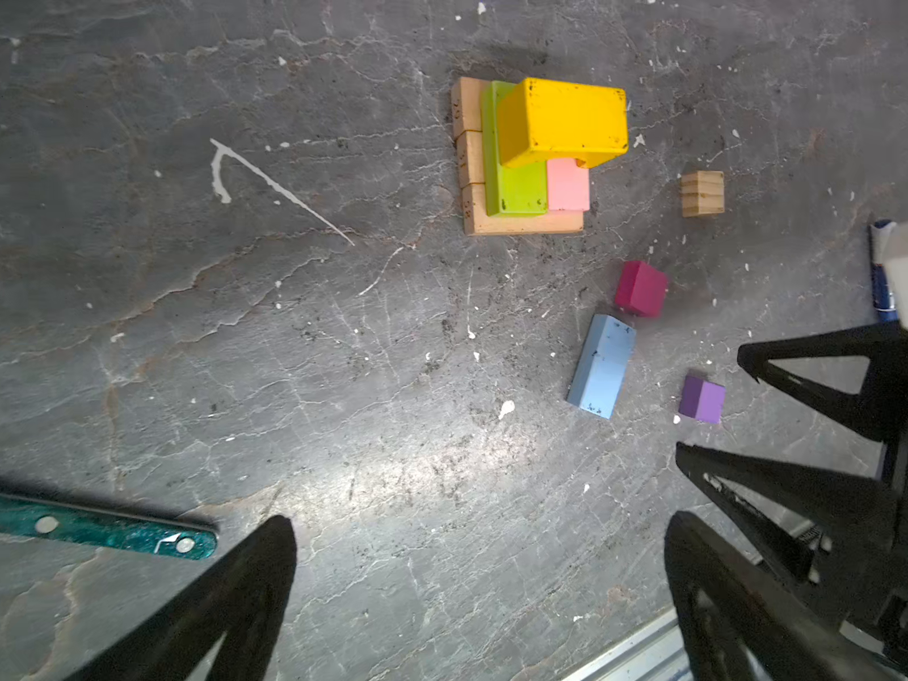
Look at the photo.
- For the quickest grab of the magenta cube at (643, 285), should the gripper parked at the right or left edge of the picture be used?
- right
- If the yellow block at (556, 119) were put where the magenta cube at (643, 285) is and the magenta cube at (643, 285) where the yellow block at (556, 119) is, would the magenta cube at (643, 285) be moving toward the camera?
- yes
- Using screen coordinates where y increases downward, is the dy needed to move a cursor from the light blue block at (609, 344) to the yellow block at (556, 119) negative or positive?
- negative
- From the camera's own point of view, is the light blue block at (609, 344) toward its right or left?
- right
- If something struck the light blue block at (609, 344) on its left as seen in the photo, would the light blue block at (609, 344) move toward the edge or the middle of the frame?
- the edge
- If this scene were split into depth-ordered layers for compositing, would the layer for the magenta cube at (643, 285) sit below the layer for the yellow block at (556, 119)?
- yes
